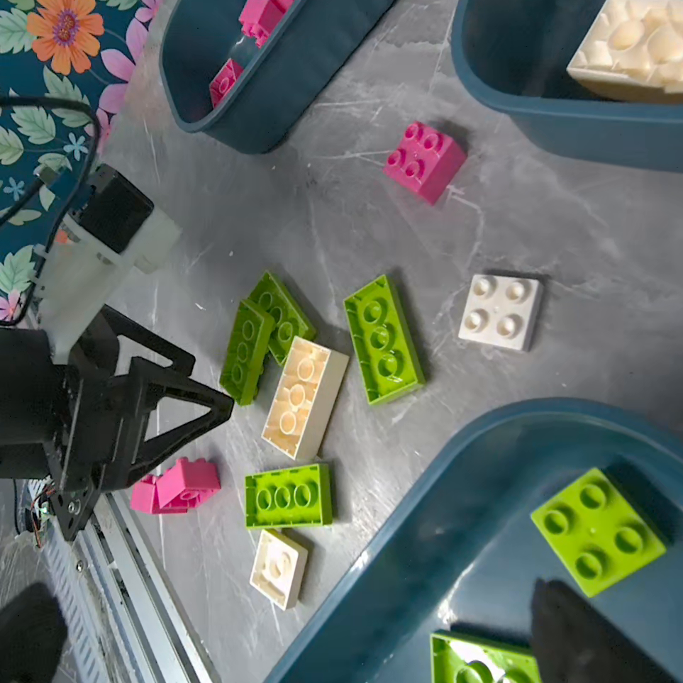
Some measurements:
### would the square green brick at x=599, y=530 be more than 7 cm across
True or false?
false

